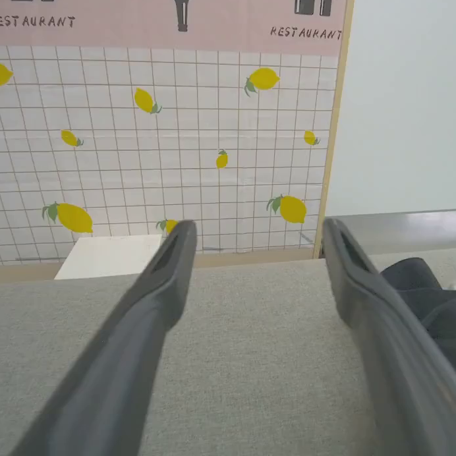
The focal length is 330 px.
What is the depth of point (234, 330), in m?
0.314
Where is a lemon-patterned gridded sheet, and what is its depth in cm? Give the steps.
Position in the image: (8, 148)
Opposite edges: (81, 47), (81, 236)
Size in pixels = 236 - 47 = 189 px
True size: about 47.1 cm
Depth = focal length * true size / size in pixels = 330 * 47.1 / 189 = 82.2 cm
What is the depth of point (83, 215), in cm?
86.0
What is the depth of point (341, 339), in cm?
30.4
